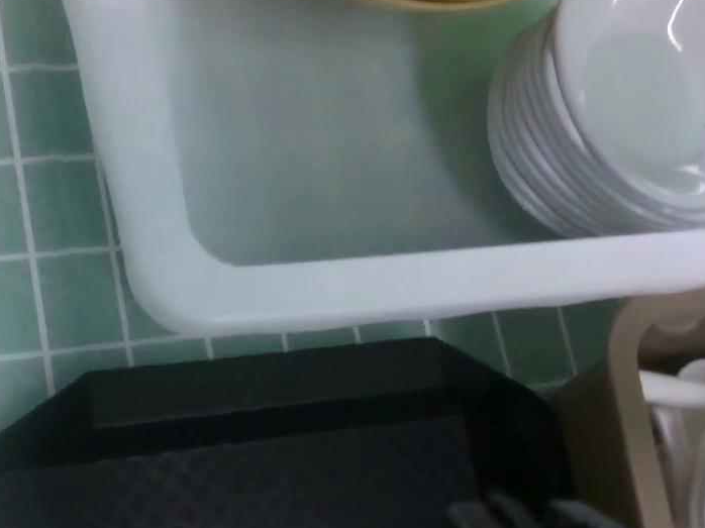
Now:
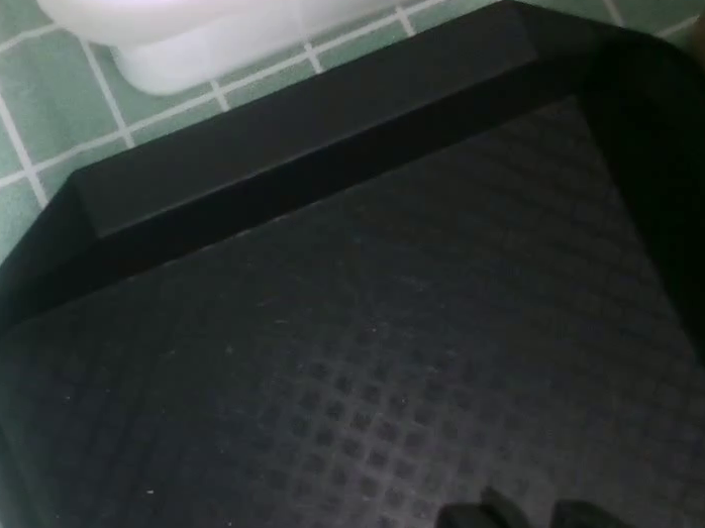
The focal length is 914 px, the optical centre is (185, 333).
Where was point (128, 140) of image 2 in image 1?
[129, 353]
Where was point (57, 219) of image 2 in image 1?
[62, 404]
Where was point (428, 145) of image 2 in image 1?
[351, 421]
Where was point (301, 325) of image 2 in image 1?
out of view
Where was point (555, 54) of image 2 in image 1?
[456, 383]
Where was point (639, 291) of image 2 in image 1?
out of view
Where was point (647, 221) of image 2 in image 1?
hidden
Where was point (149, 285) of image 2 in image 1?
[114, 470]
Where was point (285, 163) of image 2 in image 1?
[246, 409]
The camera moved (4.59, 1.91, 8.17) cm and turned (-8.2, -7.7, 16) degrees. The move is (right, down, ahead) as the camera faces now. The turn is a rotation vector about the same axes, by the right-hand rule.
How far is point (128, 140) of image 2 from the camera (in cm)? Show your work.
In image 1: (129, 353)
Lens distortion: small
Without the rotation = (129, 353) rotated by (8.2, 7.7, -16) degrees = (240, 221)
Shift in x = 240 - 128 = 112 px
Pixels from centre = 240 - 185 = 55 px
Depth = (focal length · move right - pixels from centre · move ahead) / shift = (914 · 4.59 - 55 · 8.17) / 112 = (4195.26 - 449.35) / 112 = 3745.91 / 112 = 33.4 cm
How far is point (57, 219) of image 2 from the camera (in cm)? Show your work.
In image 1: (62, 404)
Lens distortion: small
Without the rotation = (62, 404) rotated by (8.2, 7.7, -16) degrees = (190, 288)
Shift in x = 190 - 57 = 133 px
Pixels from centre = 190 - 185 = 5 px
Depth = (focal length · move right - pixels from centre · move ahead) / shift = (914 · 4.59 - 5 · 8.17) / 133 = (4195.26 - 40.85) / 133 = 4154.41 / 133 = 31.2 cm
